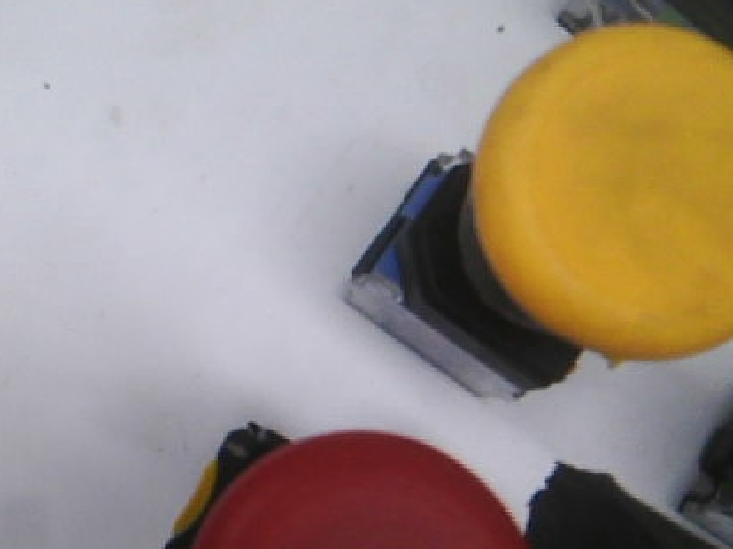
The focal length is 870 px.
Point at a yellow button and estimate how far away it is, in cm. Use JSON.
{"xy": [641, 188], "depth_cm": 9.6}
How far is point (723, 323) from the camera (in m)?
0.096
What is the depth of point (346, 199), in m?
0.172
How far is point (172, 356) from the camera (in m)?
0.167
